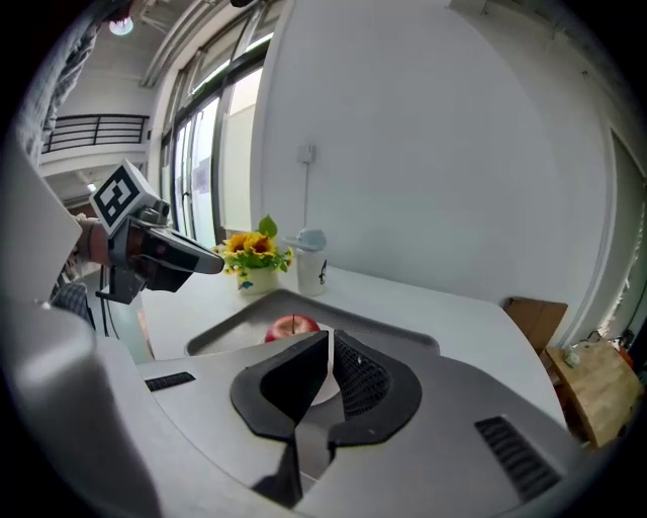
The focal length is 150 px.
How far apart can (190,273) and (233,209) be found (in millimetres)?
1542

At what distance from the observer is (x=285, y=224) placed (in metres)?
0.78

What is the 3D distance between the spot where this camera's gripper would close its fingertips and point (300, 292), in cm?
32.6

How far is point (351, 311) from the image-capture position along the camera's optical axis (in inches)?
14.20

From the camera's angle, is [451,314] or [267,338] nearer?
[267,338]

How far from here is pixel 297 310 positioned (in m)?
0.32

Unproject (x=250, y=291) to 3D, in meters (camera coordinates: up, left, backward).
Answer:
(-0.095, 0.223, -0.397)

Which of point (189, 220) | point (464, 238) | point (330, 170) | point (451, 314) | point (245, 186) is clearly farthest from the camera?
point (189, 220)

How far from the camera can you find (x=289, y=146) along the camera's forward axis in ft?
2.12

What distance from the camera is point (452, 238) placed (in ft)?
1.67

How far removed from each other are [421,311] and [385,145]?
60.2 centimetres

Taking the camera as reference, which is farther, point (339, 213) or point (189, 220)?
point (189, 220)

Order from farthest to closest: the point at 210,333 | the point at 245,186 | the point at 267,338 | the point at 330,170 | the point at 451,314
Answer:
the point at 245,186
the point at 330,170
the point at 451,314
the point at 210,333
the point at 267,338

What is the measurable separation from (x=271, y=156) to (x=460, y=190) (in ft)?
2.92

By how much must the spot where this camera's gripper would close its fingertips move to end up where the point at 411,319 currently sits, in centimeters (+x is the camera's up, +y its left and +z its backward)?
(-9.4, -20.6, -22.2)

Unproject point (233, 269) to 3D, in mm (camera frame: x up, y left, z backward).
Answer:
(-29, 243, -348)

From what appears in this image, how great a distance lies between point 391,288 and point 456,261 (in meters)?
0.33

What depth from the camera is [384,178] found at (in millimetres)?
546

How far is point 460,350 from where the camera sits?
0.22m

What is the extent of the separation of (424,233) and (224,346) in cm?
69.4

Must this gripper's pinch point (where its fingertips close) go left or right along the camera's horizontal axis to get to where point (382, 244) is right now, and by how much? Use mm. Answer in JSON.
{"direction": "right", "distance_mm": 231}

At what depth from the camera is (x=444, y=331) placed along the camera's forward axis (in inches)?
10.96

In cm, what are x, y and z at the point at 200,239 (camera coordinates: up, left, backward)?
(26.5, 179.5, -175.7)

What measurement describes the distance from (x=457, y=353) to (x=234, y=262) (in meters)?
0.53

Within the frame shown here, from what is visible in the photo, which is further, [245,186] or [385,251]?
[245,186]

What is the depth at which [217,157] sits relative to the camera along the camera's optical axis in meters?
1.23

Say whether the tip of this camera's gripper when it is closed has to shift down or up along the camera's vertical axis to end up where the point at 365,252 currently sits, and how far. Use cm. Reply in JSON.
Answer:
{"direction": "up", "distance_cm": 7.9}
